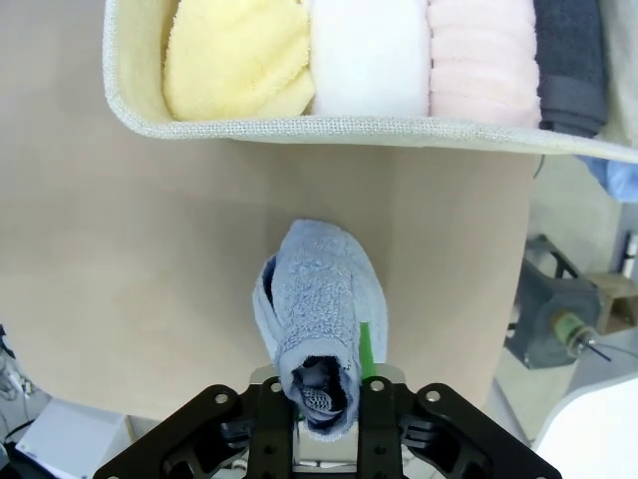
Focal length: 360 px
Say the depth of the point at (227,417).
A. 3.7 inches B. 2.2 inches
A

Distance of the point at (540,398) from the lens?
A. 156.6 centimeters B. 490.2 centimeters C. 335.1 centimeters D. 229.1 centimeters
A

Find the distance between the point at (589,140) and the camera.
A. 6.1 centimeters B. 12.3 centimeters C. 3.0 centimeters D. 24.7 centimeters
B

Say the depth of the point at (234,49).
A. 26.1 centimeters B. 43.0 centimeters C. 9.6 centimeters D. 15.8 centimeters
D

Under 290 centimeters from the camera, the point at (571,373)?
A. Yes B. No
A

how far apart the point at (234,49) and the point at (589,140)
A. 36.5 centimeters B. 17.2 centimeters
B

